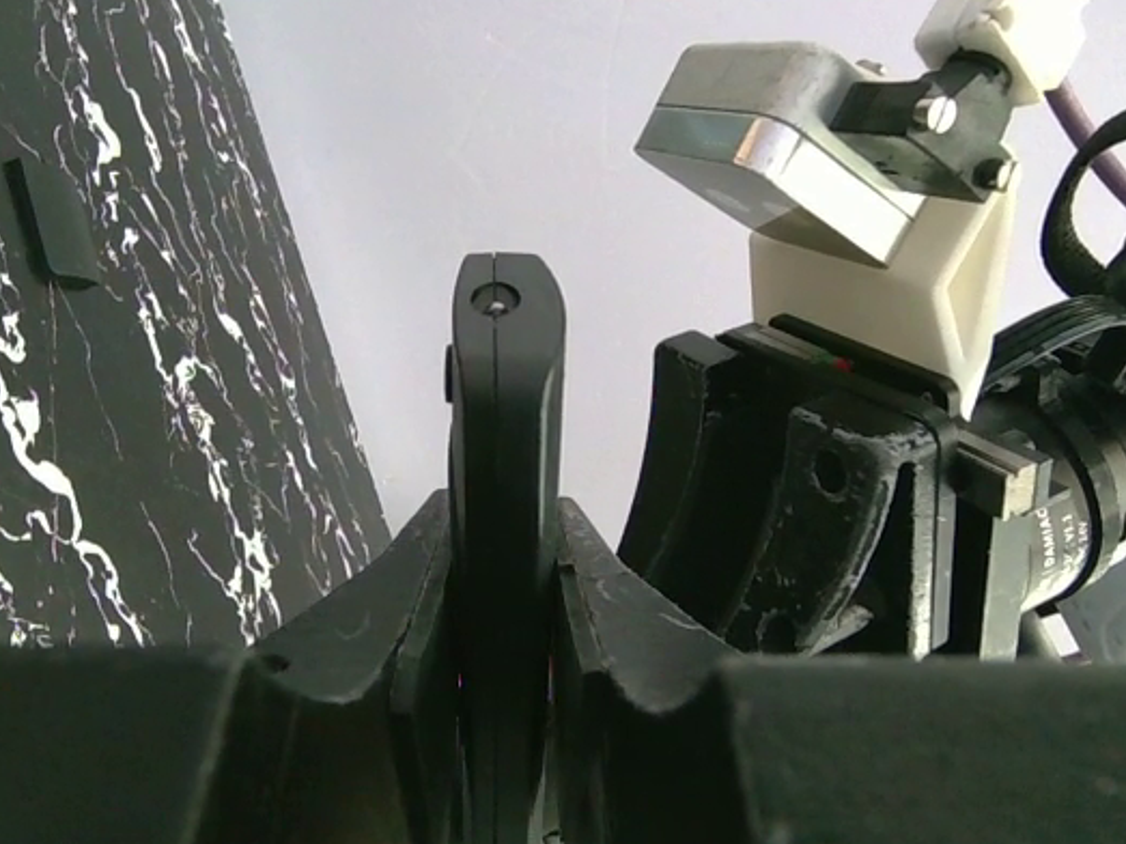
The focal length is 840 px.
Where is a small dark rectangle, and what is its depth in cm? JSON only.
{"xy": [48, 203], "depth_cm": 39.4}
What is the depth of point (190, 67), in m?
0.603
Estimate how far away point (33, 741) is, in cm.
3.2
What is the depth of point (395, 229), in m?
0.779
